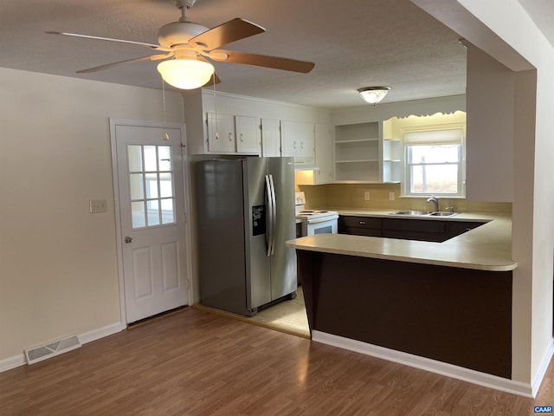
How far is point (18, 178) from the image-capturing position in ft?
10.9

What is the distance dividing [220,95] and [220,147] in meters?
0.53

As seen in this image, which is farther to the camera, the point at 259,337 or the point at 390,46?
the point at 259,337

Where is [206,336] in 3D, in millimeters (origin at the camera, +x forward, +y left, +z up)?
(3846, 638, -1163)

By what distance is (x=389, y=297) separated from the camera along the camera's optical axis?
3.17 metres

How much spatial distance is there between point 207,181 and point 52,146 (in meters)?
1.53

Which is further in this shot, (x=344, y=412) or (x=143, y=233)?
(x=143, y=233)

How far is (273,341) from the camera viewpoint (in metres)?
3.69

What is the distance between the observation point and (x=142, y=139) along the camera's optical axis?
13.7 feet

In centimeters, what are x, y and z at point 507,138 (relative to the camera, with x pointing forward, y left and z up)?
(270, -147, 44)

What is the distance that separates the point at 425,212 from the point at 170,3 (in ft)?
14.3

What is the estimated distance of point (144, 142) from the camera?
13.8 feet

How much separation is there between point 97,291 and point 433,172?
13.9 feet

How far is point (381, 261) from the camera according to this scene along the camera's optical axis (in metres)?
3.18

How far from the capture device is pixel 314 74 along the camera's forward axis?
3600 millimetres

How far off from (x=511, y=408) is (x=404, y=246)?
3.86 ft

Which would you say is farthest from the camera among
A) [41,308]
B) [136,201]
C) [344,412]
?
[136,201]

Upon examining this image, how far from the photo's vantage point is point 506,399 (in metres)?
2.63

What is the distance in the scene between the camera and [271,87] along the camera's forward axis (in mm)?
4160

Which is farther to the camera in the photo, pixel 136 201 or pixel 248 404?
pixel 136 201

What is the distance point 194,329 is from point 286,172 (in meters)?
1.87

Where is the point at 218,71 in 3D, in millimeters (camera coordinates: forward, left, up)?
(3420, 470, 1097)

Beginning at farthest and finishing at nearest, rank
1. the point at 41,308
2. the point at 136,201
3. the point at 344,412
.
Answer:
1. the point at 136,201
2. the point at 41,308
3. the point at 344,412
